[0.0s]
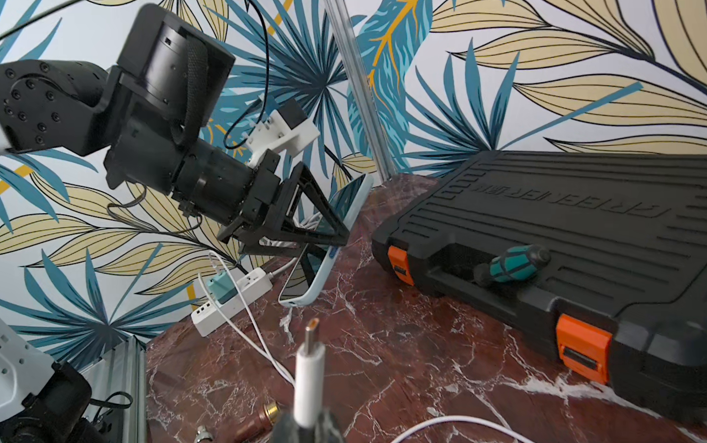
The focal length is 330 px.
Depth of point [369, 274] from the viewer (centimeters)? 57.4 cm
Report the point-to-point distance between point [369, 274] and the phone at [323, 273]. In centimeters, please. 28.6 cm
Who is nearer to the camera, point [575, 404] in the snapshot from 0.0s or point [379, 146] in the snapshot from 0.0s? point [575, 404] in the snapshot from 0.0s
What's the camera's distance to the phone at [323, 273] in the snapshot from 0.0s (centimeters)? 29.6 cm
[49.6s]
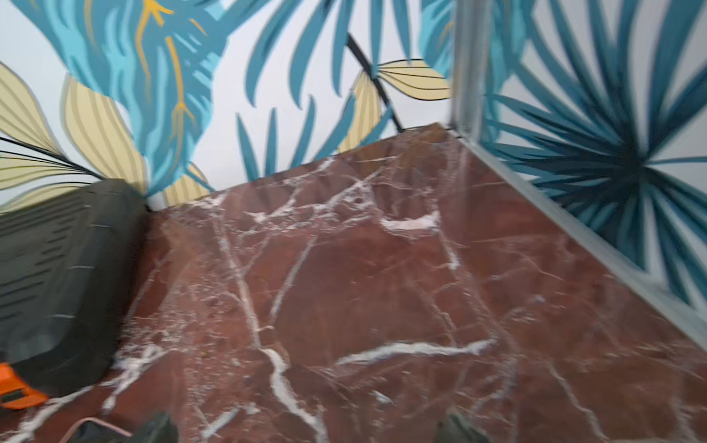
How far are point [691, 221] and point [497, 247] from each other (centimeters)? 14.5 cm
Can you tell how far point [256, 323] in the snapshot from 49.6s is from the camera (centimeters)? 32.3 cm
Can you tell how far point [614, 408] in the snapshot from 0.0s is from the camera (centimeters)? 30.8 cm
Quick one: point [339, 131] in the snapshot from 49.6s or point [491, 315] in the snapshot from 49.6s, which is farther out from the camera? point [339, 131] in the snapshot from 49.6s
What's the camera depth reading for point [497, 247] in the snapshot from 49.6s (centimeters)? 36.2 cm
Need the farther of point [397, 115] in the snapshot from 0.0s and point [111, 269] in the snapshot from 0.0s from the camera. point [397, 115] in the snapshot from 0.0s
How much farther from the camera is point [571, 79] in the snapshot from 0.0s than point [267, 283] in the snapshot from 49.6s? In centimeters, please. 15.8 cm
